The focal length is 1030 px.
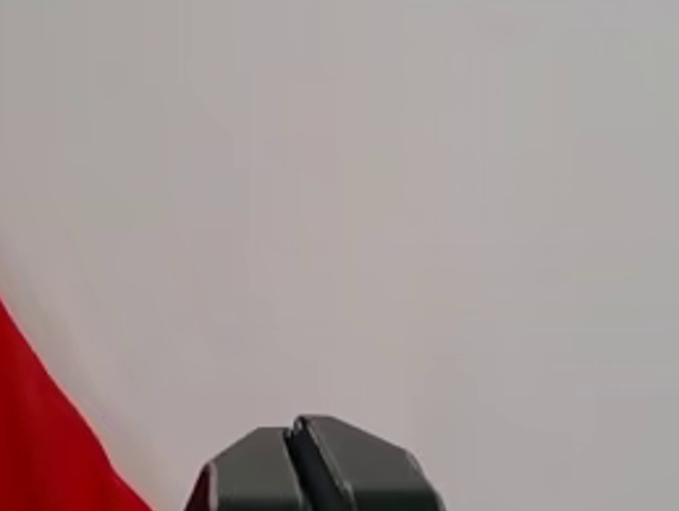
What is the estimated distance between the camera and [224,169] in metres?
0.197

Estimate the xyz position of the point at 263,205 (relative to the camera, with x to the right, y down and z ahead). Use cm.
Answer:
(-1.5, -0.9, 19.5)

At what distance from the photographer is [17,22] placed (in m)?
0.204

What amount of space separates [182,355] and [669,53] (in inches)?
5.78

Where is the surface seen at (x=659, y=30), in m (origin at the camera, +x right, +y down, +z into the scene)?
(0.075, -0.053, 0.259)

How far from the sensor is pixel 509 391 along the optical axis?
0.613 feet

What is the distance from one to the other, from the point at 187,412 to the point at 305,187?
0.055 metres

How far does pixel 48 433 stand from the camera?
0.153 metres

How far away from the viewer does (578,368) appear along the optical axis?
0.636 feet

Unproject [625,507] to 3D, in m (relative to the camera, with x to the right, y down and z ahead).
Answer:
(0.049, 0.044, 0.180)

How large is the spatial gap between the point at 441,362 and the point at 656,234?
61mm

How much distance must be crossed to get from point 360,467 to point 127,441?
89mm

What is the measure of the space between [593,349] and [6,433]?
0.108 meters

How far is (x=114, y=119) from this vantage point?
0.196 m

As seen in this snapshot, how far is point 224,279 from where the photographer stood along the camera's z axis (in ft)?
0.600

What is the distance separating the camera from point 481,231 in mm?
206

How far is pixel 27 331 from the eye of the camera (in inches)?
6.46

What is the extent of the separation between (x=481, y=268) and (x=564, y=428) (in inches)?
1.35
